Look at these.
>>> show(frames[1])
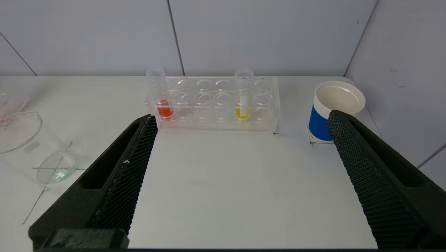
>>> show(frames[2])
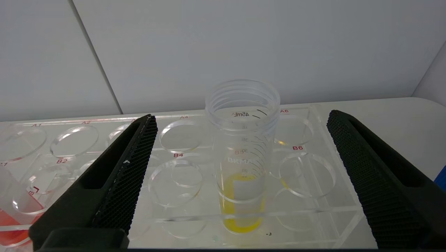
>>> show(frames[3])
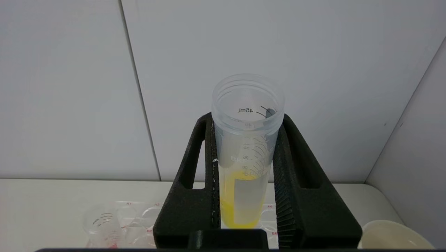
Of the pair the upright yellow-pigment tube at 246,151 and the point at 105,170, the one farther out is the point at 105,170.
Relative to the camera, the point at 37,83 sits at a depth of 0.315 m.
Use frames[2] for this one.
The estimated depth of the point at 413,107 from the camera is 0.275 m.
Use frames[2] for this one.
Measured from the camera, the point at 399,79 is 0.289 m away.
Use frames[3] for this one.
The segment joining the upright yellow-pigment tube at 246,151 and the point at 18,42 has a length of 0.342 m.
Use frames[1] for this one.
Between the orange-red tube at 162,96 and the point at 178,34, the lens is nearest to the orange-red tube at 162,96.
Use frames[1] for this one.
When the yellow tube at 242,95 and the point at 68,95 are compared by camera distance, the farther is the point at 68,95.
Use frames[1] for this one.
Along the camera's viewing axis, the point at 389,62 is 0.398 m out.
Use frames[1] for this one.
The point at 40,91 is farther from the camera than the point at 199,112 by 0.110 m.
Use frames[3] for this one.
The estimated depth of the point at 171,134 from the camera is 0.370 m.
